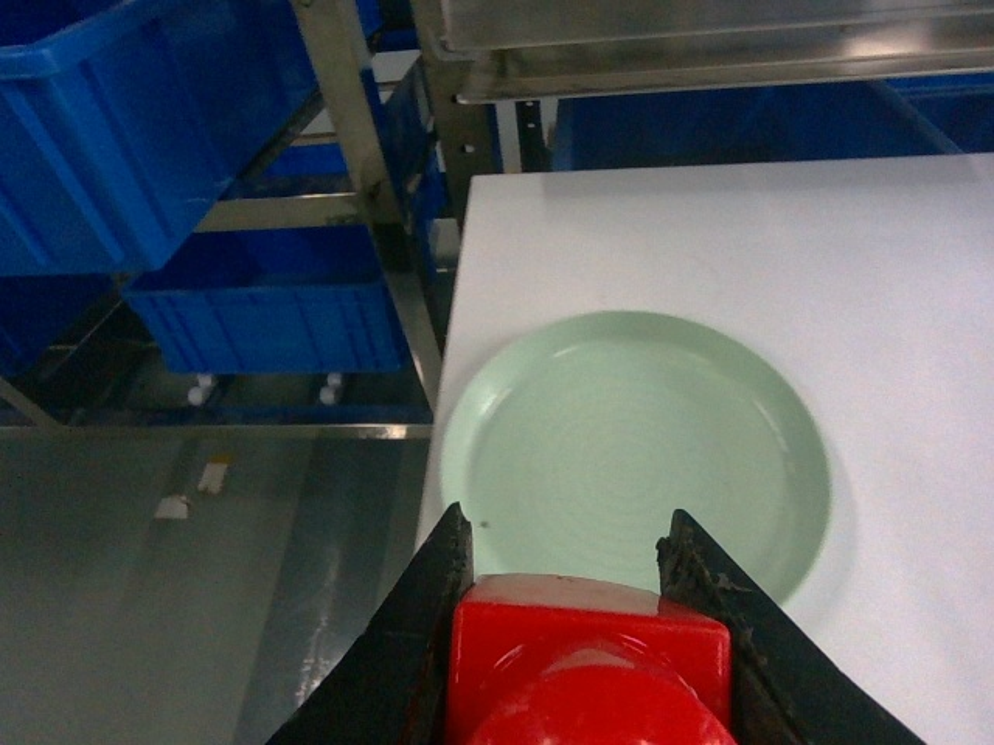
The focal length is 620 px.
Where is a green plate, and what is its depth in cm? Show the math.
Position in the image: (637, 450)
Edge pixels: (448, 430), (829, 469)
Size in the image = sqrt((829 - 448)**2 + (469 - 430)**2) = 383 px
Real size ~ 18.1 cm
Distance = focal length * real size / size in the image = 620 * 18.1 / 383 = 29.3 cm
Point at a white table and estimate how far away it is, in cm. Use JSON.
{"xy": [901, 280], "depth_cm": 37.2}
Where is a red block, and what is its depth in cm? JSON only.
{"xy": [589, 675], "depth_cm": 6.0}
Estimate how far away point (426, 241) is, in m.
0.70
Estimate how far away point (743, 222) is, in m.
0.42
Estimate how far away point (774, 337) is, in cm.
35.3
